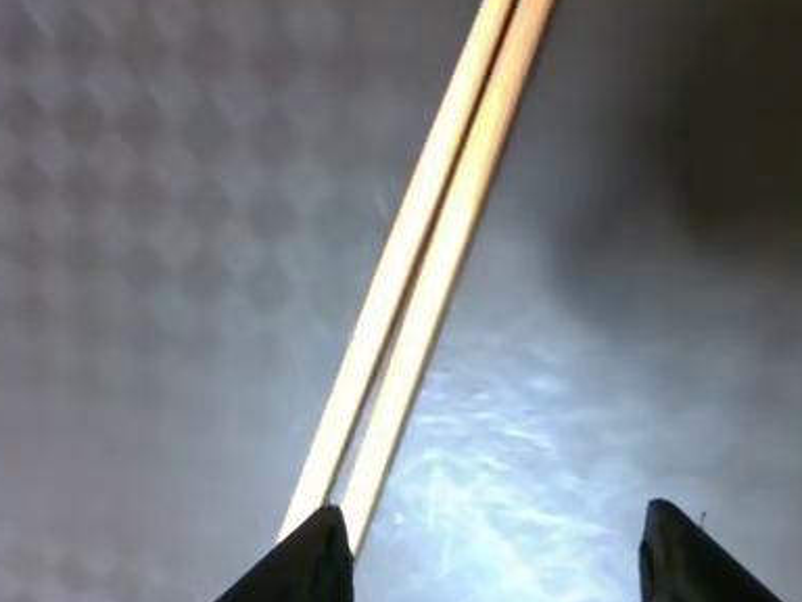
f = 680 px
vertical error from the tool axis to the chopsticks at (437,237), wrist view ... 24 mm up
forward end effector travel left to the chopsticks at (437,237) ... 74 mm
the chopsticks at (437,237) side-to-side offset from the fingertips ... 10 mm left
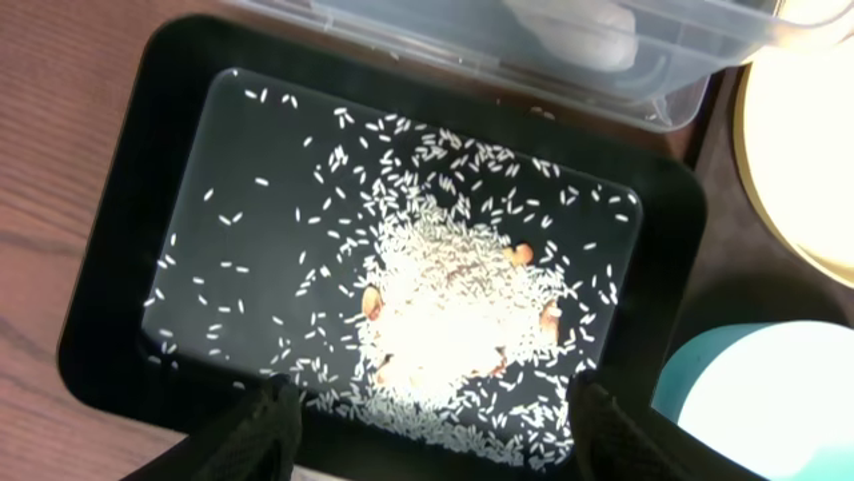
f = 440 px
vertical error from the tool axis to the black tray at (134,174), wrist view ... 11 mm up
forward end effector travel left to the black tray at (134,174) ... 127 mm
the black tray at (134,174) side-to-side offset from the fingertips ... 141 mm left
